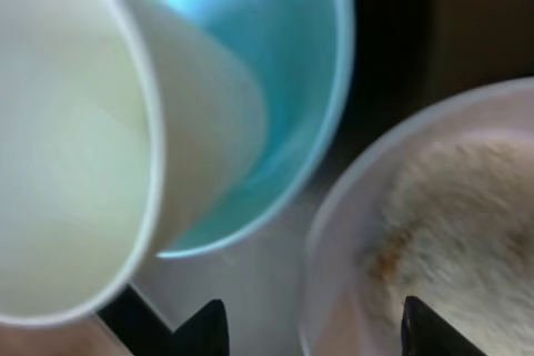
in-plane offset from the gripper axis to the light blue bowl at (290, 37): left 0.007 metres, up 0.070 metres
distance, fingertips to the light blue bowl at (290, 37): 0.100 metres
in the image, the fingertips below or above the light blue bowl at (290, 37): below
